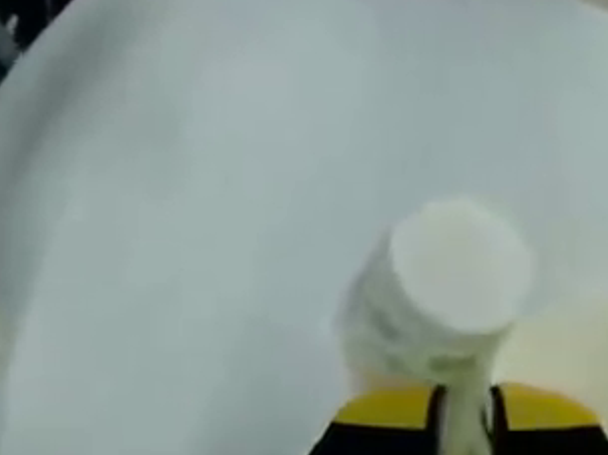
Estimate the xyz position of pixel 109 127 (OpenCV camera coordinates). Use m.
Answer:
(-0.134, -0.060, 0.257)

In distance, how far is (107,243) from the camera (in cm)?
21.8

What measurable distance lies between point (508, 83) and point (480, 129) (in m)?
0.07

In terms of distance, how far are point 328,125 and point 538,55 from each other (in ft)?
0.72

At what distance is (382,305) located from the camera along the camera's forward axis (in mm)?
142

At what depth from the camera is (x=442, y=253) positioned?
12.9 centimetres

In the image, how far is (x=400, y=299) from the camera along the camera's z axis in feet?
0.42

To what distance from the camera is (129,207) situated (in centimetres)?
23.0

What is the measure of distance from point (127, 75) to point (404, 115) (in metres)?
0.20

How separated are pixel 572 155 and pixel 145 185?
0.29 metres

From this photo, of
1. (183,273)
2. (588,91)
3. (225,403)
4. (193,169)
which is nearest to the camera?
(225,403)

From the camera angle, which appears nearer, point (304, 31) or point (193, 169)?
point (193, 169)

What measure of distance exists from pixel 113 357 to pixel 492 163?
0.823 feet

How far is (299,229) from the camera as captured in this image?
226mm

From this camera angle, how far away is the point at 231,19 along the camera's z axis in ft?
1.03

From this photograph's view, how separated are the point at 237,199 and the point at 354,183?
6.7cm

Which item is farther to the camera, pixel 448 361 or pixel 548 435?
pixel 448 361

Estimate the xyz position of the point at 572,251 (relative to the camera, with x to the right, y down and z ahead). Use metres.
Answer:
(0.161, 0.017, 0.221)

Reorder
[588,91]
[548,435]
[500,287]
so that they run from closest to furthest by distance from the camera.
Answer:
[548,435]
[500,287]
[588,91]

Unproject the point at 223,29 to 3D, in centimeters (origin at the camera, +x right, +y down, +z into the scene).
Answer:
(-7.3, -14.8, 30.6)

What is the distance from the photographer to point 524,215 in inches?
9.18

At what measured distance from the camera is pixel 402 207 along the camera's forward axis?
23.4 cm

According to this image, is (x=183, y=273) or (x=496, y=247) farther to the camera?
(x=183, y=273)
